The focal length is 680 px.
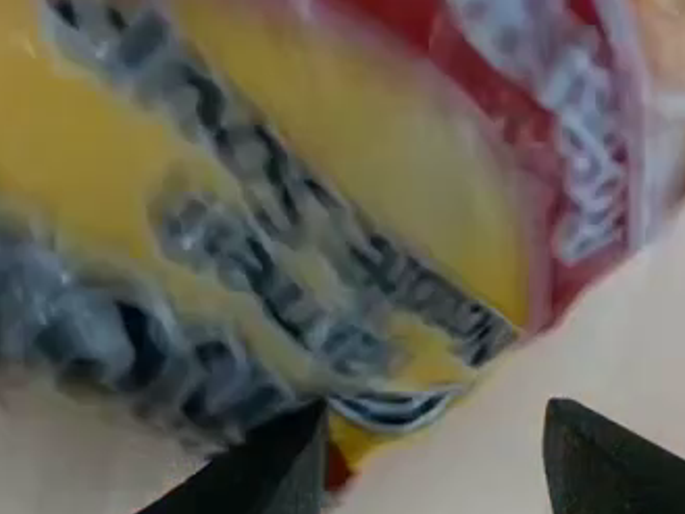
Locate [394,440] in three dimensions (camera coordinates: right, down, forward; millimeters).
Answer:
(9, 32, 115)

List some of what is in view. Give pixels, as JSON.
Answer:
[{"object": "packet", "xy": [219, 157]}]

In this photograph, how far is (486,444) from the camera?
124 millimetres

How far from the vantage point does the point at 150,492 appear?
0.345 feet

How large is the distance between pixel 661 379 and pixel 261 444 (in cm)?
9.1

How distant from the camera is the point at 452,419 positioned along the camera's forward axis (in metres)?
0.120

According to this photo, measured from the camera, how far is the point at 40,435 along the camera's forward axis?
98mm

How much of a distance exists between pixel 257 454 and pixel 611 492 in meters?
0.043

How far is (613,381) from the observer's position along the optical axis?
0.430 feet

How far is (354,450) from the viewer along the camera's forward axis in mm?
112

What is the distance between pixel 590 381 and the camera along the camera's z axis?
129 millimetres

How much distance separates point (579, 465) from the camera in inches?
3.43

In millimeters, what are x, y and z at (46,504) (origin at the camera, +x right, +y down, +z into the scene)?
(-44, 37, 100)
